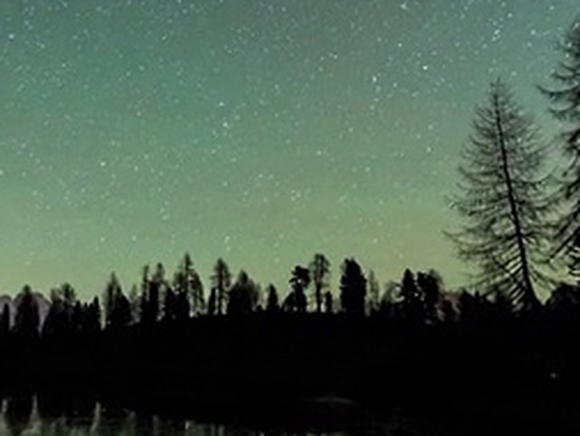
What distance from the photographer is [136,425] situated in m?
35.1

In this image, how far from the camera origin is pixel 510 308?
1657 inches

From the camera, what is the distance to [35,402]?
47653 millimetres

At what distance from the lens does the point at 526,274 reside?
38484 millimetres

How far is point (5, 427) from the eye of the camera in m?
33.6

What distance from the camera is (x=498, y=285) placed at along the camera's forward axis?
128 ft

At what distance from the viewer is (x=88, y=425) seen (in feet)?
114

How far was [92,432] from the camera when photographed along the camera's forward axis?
32202 mm
